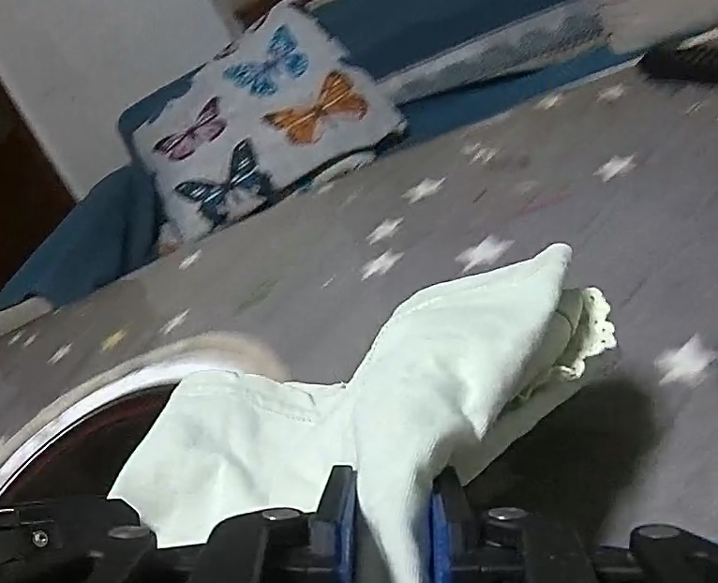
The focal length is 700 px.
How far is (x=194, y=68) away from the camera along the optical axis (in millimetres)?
2089

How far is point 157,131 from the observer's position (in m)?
1.824

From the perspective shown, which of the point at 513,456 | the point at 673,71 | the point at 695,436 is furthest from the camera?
the point at 673,71

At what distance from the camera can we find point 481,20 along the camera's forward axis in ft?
5.801

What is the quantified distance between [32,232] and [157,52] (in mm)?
979

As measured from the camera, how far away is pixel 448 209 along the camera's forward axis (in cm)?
45.4

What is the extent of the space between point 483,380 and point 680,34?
1.649 m

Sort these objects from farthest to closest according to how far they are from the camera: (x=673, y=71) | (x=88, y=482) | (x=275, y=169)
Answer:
(x=275, y=169) > (x=673, y=71) > (x=88, y=482)

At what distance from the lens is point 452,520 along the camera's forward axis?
0.107 meters

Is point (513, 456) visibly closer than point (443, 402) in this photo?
No

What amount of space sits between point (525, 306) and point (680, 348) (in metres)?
0.114

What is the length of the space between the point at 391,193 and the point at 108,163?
2.009m

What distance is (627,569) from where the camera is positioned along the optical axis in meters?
0.082

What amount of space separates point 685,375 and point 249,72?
1.665m

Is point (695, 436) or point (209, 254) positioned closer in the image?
point (695, 436)

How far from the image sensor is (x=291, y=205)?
2.005ft

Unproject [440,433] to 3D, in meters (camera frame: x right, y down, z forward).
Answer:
(0.018, 0.032, 0.154)

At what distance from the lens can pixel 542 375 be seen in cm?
17.3

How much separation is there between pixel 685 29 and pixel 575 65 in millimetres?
302

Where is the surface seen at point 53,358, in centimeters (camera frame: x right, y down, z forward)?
(-28.1, 6.0, 59.5)

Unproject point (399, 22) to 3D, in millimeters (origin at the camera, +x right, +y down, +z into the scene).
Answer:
(106, -738, 1800)

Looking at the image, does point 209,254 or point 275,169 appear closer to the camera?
point 209,254

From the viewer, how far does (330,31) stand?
1.832 m
